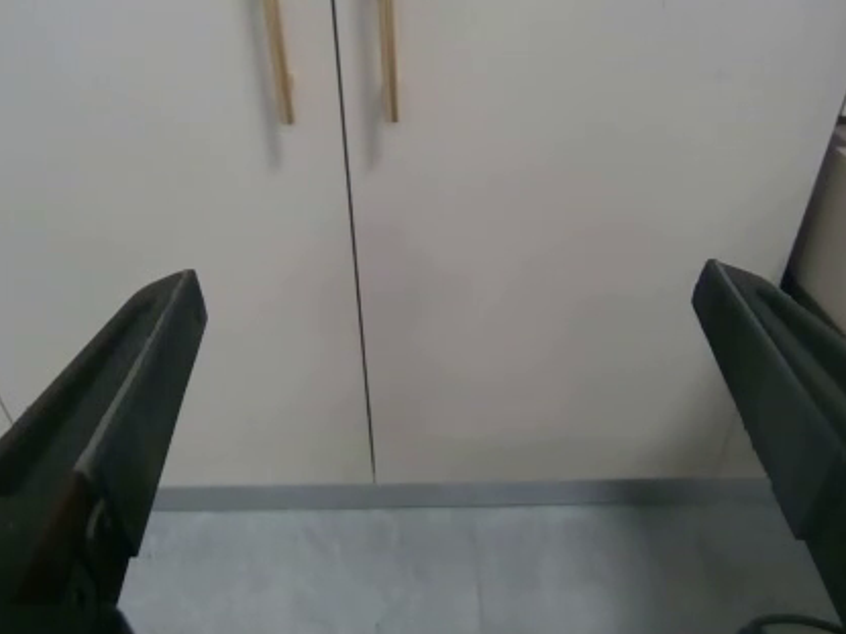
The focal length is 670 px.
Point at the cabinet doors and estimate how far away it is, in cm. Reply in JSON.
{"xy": [569, 188], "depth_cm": 53.7}
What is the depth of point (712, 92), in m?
0.492
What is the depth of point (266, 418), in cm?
68.6
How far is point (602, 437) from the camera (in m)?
0.707
